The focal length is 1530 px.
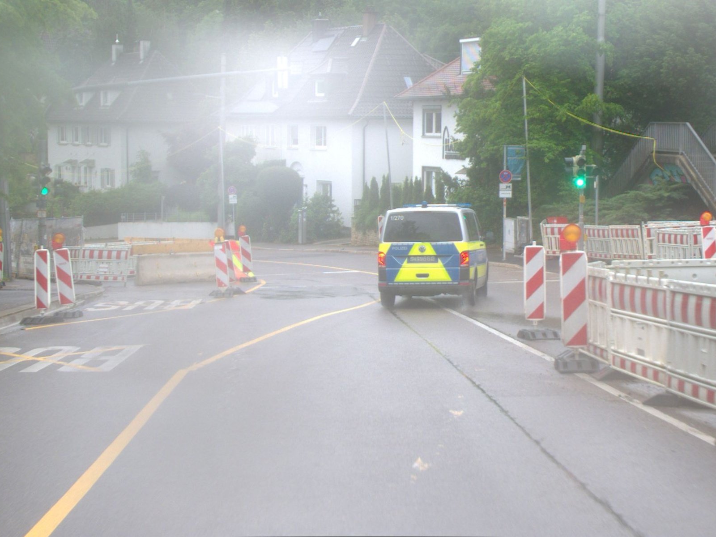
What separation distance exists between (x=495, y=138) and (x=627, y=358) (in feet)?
127

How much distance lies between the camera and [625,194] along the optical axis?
4778cm

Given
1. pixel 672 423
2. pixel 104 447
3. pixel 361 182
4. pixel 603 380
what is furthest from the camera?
pixel 361 182

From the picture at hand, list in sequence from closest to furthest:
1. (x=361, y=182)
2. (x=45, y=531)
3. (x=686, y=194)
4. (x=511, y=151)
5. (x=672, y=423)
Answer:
(x=45, y=531) < (x=672, y=423) < (x=686, y=194) < (x=511, y=151) < (x=361, y=182)

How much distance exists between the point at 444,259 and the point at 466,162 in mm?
37867

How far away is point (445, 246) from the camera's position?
2860cm

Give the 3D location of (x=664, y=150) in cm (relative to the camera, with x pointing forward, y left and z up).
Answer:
(4901, -981, 376)

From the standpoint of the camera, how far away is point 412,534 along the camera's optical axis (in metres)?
7.91

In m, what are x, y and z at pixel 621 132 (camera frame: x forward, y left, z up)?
(57.45, -9.86, 5.07)

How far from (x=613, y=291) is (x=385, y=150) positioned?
197 ft

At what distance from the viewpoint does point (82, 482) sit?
9.63 m

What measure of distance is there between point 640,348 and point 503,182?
43424 millimetres

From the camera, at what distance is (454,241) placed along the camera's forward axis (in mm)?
28720

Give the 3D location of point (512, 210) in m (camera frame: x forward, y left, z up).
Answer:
(57.84, -5.83, 2.16)

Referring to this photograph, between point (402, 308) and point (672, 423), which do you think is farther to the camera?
point (402, 308)

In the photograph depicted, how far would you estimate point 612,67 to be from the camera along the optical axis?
168 ft

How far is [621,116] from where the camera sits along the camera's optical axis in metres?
53.4

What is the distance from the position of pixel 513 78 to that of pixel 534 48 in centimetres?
485

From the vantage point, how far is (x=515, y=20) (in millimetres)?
52575

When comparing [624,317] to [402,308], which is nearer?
[624,317]

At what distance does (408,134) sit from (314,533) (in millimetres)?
69567

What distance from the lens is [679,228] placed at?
129ft

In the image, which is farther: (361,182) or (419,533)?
(361,182)
